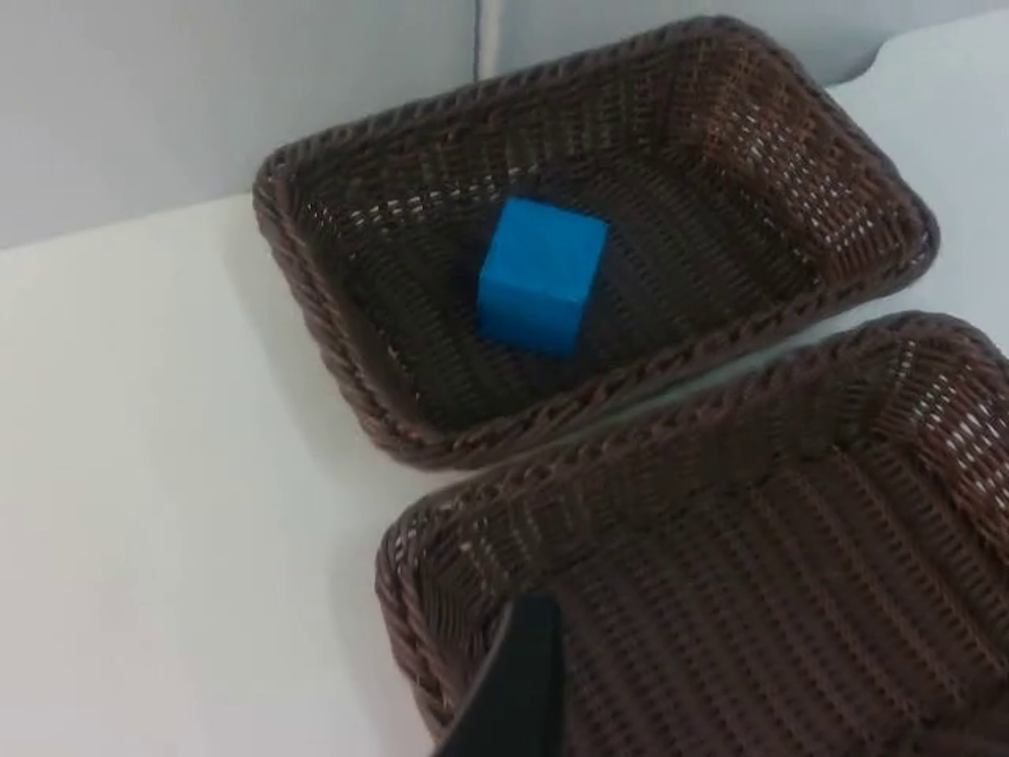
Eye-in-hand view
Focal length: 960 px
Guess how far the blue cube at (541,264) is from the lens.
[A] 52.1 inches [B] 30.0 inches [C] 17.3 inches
C
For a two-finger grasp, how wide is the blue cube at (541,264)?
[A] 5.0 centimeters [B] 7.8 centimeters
A
